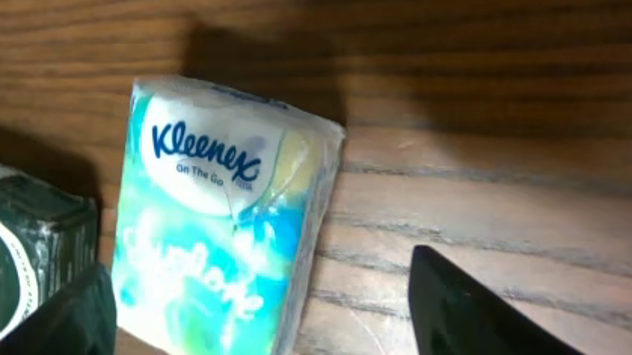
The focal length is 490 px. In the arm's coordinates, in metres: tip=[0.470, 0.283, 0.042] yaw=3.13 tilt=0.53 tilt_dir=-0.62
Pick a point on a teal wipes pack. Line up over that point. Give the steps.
Teal wipes pack: pixel (231, 160)
Where the gripper would land: (290, 257)
Error right in the image ≈ -0.013 m
Error up in the image ≈ 0.023 m
Image right, in the arm's axes = (cos(yaw), sin(yaw)) = (cos(3.13), sin(3.13)) = (-1.000, 0.012)
Image up, in the arm's axes = (-sin(yaw), cos(yaw)) = (-0.012, -1.000)
Move = error right × image right + error up × image up = -0.013 × (-1.000, 0.012) + 0.023 × (-0.012, -1.000) = (0.013, -0.023) m
Goal = tip + move = (0.470, 0.283) + (0.013, -0.023) = (0.483, 0.260) m
Distance to move = √(0.013² + (-0.023)²) = 0.026 m
Lined up before moving (within 0.02 m)? 0.026 ≥ 0.02, so no
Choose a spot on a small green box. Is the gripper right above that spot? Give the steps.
Small green box: pixel (14, 230)
Where the gripper would land: (290, 257)
Error right in the image ≈ -0.096 m
Error up in the image ≈ -0.010 m (as if seen from straight overhead; perspective puts the point's pixel above the landing spot)
Image right, in the arm's axes = (cos(yaw), sin(yaw)) = (cos(3.13), sin(3.13)) = (-1.000, 0.012)
Image up, in the arm's axes = (-sin(yaw), cos(yaw)) = (-0.012, -1.000)
Move = error right × image right + error up × image up = -0.096 × (-1.000, 0.012) + (-0.010) × (-0.012, -1.000) = (0.096, 0.009) m
Goal = tip + move = (0.470, 0.283) + (0.096, 0.009) = (0.566, 0.292) m
Distance to move = √(0.096² + 0.009²) = 0.096 m
Lined up (within 0.02 m)? 0.096 ≥ 0.02, so no
